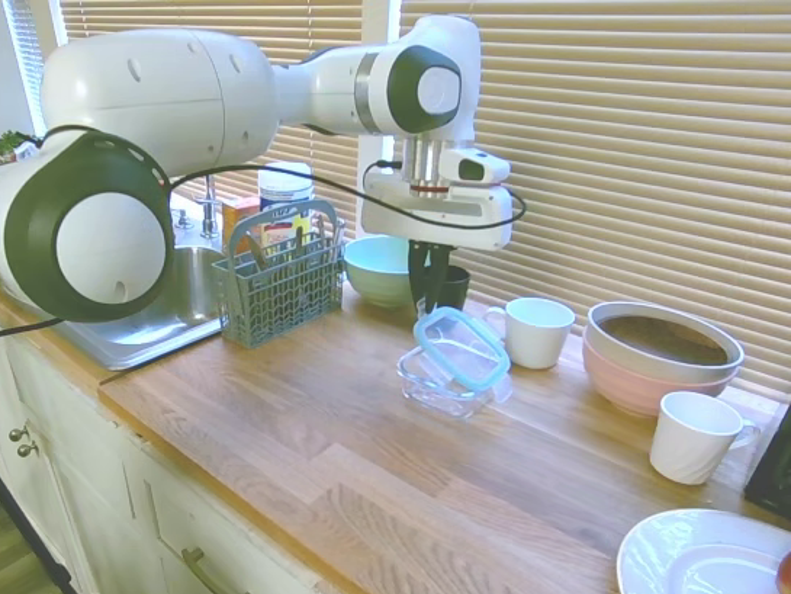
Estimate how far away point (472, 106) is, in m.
0.656
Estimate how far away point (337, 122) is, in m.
0.647
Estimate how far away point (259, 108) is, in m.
0.442
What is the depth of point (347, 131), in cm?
65.6
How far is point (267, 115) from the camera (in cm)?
45.2
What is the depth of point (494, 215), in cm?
66.2
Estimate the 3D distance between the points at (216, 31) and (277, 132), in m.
0.086
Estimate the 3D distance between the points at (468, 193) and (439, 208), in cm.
4.6
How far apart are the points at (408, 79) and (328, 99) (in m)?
0.103
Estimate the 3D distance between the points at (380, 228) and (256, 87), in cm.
35.3
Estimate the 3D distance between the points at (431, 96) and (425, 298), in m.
0.264
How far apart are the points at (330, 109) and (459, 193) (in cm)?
18.1
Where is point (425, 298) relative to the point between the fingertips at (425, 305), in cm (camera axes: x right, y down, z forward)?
-0.3, -0.9, -1.6
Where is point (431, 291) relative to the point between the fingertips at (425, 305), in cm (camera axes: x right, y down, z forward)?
0.3, -1.8, -2.4
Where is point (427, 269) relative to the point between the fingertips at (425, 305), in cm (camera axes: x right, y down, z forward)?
-0.3, -4.6, -3.1
